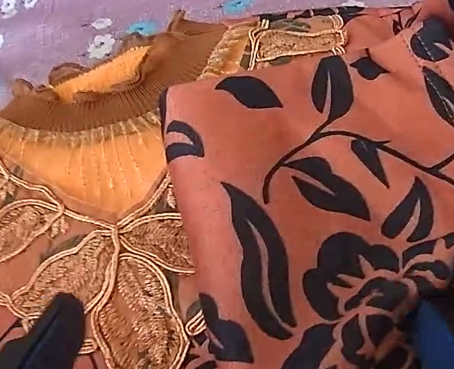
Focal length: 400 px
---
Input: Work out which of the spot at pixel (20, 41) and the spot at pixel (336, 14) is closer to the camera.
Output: spot at pixel (336, 14)
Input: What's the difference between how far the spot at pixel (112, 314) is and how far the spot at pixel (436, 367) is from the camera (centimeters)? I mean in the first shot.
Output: 5.5
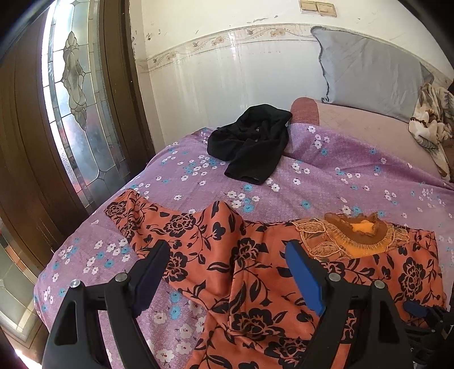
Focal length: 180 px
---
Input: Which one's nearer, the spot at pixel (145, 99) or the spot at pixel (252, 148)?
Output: spot at pixel (252, 148)
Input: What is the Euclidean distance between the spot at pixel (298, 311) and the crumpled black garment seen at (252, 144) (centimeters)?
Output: 43.9
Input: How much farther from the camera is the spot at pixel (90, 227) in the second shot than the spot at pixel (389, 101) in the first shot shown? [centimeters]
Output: 24.7
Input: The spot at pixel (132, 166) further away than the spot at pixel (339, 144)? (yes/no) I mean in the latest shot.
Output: yes
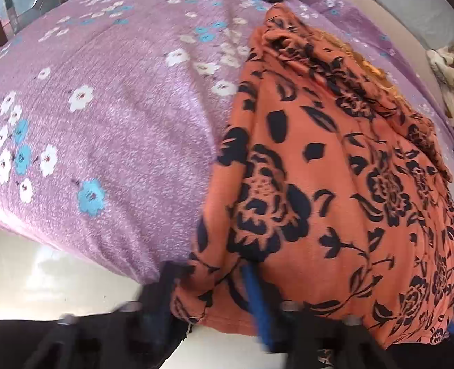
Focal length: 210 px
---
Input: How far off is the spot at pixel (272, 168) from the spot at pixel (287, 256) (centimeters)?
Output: 4.8
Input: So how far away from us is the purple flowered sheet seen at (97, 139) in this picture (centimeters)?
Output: 11.0
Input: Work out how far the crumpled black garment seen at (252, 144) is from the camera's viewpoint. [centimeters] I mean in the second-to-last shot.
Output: 49.4
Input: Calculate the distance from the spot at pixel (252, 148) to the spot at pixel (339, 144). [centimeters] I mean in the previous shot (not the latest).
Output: 28.1
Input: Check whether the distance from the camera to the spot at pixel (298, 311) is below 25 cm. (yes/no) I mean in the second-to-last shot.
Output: yes
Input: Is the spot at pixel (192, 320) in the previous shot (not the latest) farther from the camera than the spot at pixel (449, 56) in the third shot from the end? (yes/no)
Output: yes
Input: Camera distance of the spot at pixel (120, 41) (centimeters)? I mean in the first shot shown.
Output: 27.8
